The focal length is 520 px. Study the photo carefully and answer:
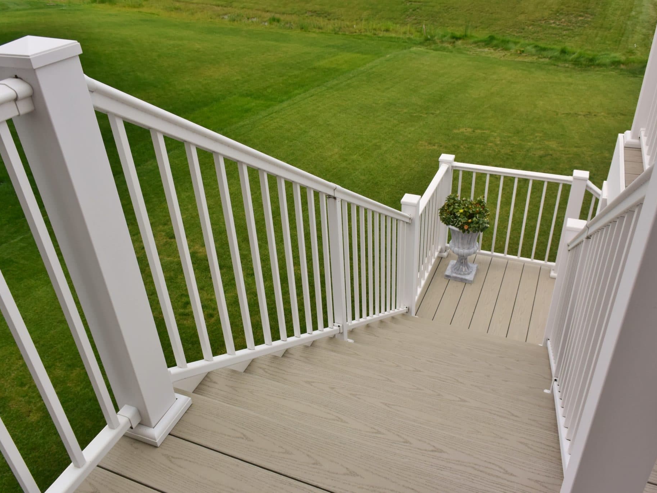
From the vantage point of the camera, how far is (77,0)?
16.3 meters

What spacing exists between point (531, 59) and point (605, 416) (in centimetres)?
1125

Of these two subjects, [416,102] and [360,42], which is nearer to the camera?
[416,102]

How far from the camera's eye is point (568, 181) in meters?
4.10

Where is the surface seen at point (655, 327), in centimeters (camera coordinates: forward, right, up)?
(98, 62, -15)

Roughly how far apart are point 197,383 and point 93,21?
42.7 ft

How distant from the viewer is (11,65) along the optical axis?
101cm

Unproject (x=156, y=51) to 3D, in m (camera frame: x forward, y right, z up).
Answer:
(10.54, -3.43, 3.90)

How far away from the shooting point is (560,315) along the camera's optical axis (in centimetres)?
276

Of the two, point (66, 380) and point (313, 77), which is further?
point (313, 77)

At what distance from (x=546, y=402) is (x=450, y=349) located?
0.77 meters

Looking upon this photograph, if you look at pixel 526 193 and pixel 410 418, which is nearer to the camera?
pixel 410 418

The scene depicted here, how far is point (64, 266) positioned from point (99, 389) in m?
3.50

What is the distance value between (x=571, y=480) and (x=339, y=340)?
1655mm

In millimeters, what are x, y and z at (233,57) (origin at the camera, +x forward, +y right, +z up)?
(10326, -1875, 3702)

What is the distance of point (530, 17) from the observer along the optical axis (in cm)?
1417

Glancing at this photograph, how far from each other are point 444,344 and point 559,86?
7679 mm

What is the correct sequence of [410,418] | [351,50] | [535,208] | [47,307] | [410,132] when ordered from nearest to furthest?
[410,418], [47,307], [535,208], [410,132], [351,50]

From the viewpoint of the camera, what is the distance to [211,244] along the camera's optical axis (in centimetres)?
171

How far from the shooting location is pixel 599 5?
14.3 metres

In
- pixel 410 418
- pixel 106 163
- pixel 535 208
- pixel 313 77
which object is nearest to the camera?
pixel 106 163

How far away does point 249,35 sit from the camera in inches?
478

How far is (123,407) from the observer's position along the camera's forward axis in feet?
5.10
